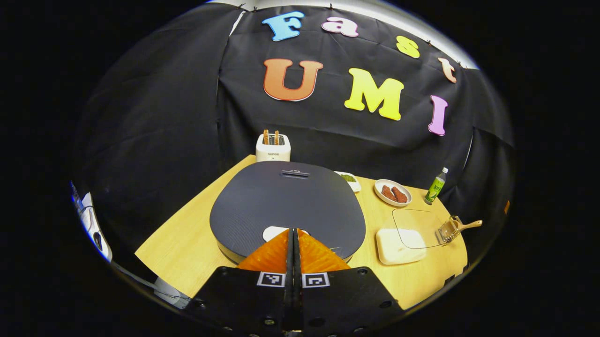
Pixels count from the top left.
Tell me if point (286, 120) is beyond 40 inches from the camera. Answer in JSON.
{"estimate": false}
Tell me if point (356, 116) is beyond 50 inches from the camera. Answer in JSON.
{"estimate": false}
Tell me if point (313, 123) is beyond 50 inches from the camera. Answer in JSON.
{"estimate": false}
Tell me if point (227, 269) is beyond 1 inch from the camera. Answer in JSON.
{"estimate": true}
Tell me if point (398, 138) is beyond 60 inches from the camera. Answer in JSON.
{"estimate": false}
